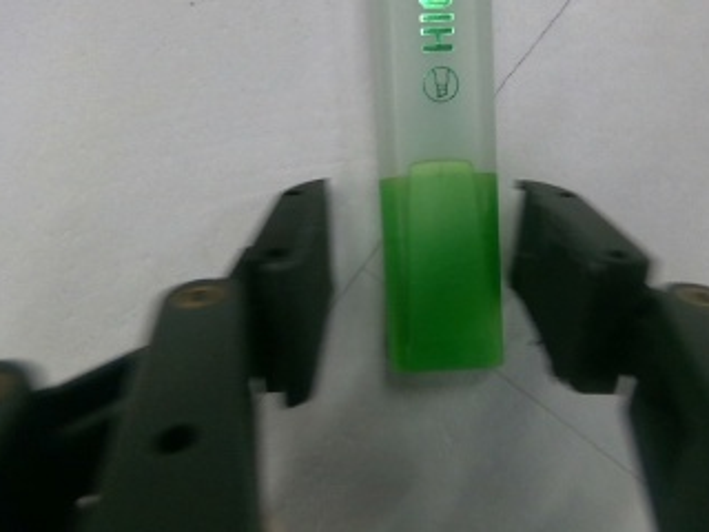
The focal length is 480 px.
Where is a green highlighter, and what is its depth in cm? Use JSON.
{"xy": [435, 63], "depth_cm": 9.3}
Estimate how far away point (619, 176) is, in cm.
10.6
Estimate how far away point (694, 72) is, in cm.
10.5
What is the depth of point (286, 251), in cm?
7.5
